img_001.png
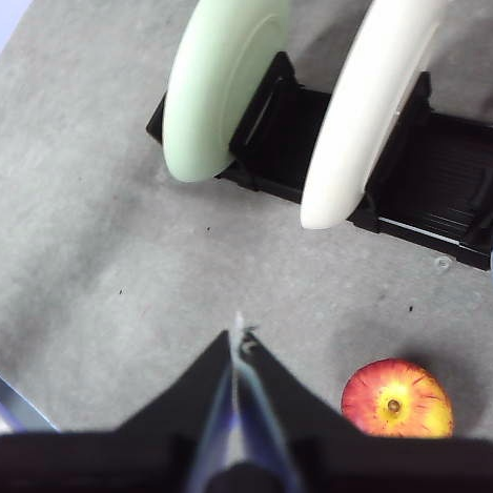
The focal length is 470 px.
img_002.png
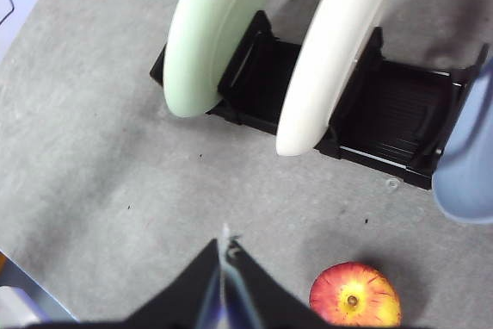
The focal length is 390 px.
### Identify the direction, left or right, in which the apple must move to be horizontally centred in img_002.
Left.

